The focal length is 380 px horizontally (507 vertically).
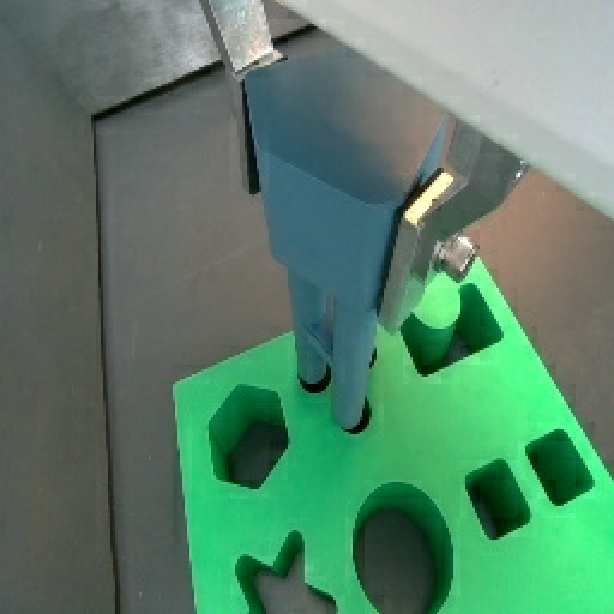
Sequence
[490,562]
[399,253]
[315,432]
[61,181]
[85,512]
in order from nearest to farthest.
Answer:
1. [399,253]
2. [490,562]
3. [315,432]
4. [85,512]
5. [61,181]

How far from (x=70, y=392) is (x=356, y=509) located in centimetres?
22.8

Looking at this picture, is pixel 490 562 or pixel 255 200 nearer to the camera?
pixel 490 562

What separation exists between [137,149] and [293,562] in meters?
0.394

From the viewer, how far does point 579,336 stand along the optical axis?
0.293 metres

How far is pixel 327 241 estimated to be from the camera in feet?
0.404

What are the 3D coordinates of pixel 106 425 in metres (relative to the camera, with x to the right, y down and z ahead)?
(-0.157, 0.071, 0.304)

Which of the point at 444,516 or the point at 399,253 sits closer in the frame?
the point at 399,253

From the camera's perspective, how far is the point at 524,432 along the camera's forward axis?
0.717 ft

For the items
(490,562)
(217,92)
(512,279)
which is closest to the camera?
(490,562)

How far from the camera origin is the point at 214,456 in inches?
9.45

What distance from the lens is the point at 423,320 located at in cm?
25.7

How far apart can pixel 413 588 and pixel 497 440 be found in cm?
8.6

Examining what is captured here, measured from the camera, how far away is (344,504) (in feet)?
0.697

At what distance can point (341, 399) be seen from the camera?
0.663 ft

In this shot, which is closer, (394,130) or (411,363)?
(394,130)

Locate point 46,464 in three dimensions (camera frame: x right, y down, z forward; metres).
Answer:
(-0.174, 0.080, 0.255)

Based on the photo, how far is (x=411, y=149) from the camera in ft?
0.390

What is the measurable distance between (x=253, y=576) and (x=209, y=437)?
0.234 feet

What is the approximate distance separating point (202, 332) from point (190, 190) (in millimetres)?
143

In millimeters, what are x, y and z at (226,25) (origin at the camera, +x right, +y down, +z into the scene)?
(-25, -74, 129)

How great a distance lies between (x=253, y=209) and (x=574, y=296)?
0.974 ft

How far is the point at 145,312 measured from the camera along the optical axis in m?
0.348
